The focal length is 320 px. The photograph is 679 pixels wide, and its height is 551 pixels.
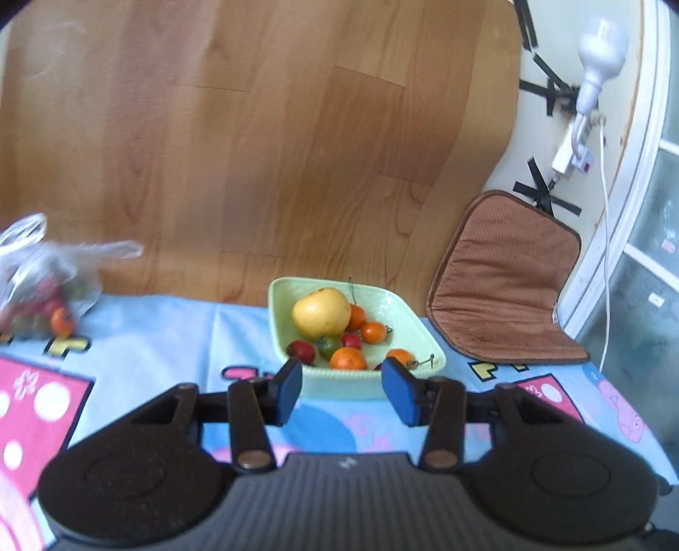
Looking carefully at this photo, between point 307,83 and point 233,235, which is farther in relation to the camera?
point 233,235

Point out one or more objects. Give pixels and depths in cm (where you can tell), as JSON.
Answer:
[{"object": "brown cushion", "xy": [507, 280], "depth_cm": 54.5}, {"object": "large yellow fruit", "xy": [321, 313], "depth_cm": 33.6}, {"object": "pale green bowl", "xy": [414, 331], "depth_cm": 37.4}, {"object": "clear plastic bag", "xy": [38, 280]}]

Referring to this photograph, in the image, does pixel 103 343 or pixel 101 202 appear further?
pixel 101 202

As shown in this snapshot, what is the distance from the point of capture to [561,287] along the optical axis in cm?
63.0

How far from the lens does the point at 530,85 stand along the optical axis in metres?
0.37

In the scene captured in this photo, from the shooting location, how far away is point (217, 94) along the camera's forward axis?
0.29 metres

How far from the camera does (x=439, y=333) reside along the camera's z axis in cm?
47.6

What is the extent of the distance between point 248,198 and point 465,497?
38.9 centimetres

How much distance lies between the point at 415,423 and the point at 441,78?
0.40m

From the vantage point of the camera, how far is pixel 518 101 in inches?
15.04

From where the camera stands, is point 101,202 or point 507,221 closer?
point 101,202

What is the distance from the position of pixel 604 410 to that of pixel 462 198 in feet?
1.42

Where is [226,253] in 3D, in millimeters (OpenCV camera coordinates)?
(-166, -53, 409)

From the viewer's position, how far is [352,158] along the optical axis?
0.37 m

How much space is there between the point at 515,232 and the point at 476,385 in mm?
283

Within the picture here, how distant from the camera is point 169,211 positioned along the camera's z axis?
354mm

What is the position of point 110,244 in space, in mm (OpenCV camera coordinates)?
(-284, -57, 298)

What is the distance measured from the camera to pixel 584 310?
614mm
